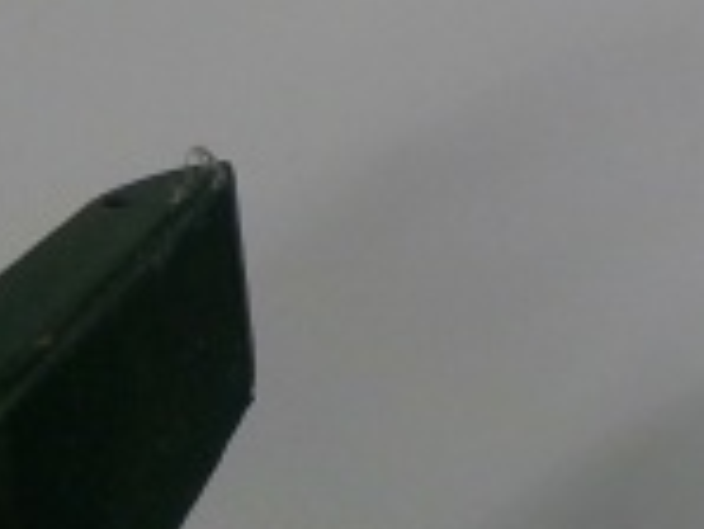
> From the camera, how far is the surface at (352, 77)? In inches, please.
approx. 7.8 inches
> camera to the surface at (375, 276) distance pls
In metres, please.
approx. 0.174 metres
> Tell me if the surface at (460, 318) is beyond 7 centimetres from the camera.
yes
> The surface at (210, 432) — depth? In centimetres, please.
approx. 9.3 centimetres
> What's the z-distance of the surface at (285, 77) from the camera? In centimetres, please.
approx. 20.3 centimetres
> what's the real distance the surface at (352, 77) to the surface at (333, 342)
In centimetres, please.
approx. 5.5 centimetres
